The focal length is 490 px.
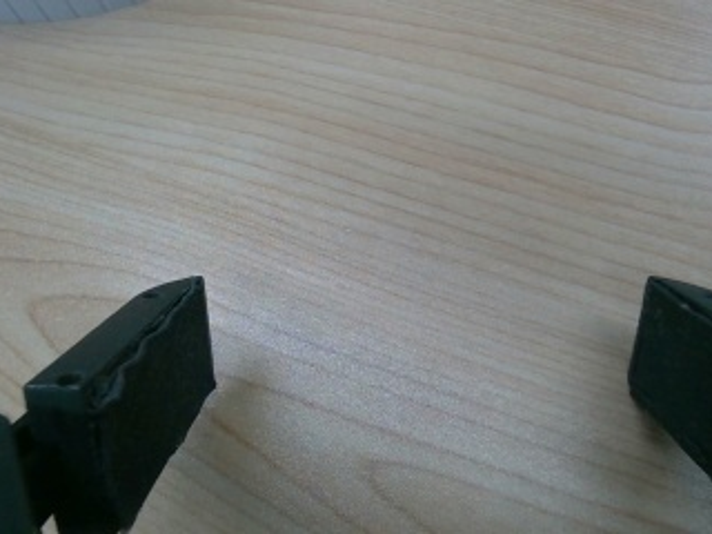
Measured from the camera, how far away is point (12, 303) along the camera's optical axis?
11.9 cm

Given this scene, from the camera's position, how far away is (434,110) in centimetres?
13.4

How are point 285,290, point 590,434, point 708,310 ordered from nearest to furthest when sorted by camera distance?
point 708,310 → point 590,434 → point 285,290

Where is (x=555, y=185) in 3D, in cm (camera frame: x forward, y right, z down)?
(11.8, 5.0, -2.0)

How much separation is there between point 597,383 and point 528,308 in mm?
20

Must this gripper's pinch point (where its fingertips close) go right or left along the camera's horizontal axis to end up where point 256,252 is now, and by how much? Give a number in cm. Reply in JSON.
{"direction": "left", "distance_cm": 3.8}

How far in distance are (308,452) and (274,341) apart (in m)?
0.025

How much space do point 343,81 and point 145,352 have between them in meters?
0.105

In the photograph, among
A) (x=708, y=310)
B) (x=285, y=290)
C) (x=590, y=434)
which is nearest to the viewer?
(x=708, y=310)

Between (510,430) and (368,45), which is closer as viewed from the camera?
(510,430)

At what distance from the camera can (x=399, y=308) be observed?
4.25 inches

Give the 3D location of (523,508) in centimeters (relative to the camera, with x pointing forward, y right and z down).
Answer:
(8.7, 3.1, 4.4)

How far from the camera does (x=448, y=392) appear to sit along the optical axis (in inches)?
3.87

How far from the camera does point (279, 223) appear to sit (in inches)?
4.81

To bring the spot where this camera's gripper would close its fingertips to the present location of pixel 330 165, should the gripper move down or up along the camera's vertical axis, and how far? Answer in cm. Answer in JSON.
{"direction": "up", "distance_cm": 3.3}

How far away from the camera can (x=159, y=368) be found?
70mm

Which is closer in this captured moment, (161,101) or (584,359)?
(584,359)

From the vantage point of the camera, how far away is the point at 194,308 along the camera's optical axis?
0.081 metres

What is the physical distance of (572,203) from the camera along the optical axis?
4.55 inches

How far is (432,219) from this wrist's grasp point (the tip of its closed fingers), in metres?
0.020

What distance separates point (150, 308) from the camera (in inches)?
2.94

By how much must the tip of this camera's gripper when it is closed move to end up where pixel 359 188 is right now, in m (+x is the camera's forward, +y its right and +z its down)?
(0.013, -0.013, -0.027)

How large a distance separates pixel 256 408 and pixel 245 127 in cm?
7.9

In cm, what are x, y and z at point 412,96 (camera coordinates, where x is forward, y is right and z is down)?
(13.8, 1.6, -4.9)

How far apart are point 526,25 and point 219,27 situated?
99 mm

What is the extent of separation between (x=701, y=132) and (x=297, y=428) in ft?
0.408

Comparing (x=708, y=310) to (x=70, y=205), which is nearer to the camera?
(x=708, y=310)
